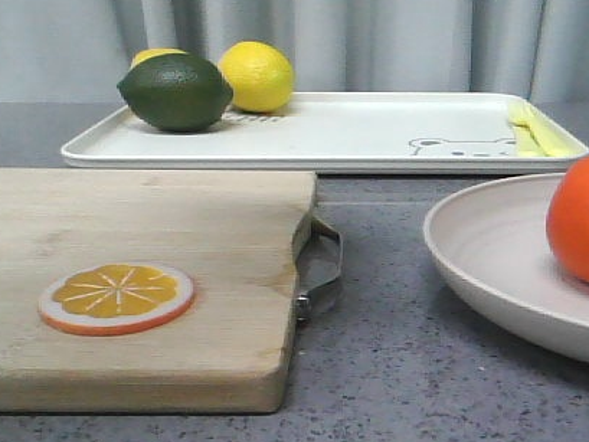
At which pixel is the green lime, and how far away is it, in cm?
(173, 92), 57.3 cm
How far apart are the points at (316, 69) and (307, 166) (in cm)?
29.8
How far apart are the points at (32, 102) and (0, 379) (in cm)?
62.1
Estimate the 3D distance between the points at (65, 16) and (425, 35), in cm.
36.5
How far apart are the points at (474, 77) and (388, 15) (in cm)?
11.7
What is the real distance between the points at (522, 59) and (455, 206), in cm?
44.8
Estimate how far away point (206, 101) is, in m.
0.582
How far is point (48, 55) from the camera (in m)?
0.730
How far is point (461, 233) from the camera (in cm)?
35.5
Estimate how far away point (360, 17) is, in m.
0.802
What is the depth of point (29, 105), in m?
0.762
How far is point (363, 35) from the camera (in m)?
0.809
